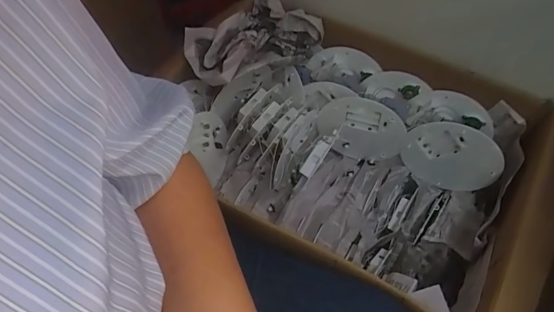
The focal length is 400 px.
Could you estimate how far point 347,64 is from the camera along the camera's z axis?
0.685m

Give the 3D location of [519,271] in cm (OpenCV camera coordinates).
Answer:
(26.7, 12.8, 43.9)

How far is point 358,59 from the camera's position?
669mm

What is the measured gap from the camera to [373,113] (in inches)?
24.94

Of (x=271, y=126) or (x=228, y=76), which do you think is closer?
(x=228, y=76)

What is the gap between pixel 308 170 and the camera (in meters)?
0.610

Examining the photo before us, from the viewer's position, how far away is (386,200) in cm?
66.0

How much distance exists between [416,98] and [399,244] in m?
0.234

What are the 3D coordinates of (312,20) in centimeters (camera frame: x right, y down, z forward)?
(5.7, -21.9, 64.5)

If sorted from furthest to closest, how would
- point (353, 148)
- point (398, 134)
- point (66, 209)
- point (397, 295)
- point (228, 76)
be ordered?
1. point (353, 148)
2. point (398, 134)
3. point (228, 76)
4. point (397, 295)
5. point (66, 209)

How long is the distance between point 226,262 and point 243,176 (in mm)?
425

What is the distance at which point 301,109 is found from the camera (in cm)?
69.2

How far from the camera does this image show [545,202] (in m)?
0.481

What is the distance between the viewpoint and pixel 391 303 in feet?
1.376

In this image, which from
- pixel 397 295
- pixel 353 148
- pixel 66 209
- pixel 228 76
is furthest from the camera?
pixel 353 148

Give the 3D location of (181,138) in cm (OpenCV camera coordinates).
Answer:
(-7.0, -1.3, 29.0)

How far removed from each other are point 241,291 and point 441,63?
552 mm

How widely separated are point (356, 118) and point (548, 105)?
263 millimetres

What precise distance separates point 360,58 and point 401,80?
76mm

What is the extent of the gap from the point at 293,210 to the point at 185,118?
16.95 inches

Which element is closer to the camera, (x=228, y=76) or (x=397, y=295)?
(x=397, y=295)

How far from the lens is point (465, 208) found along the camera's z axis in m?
0.645
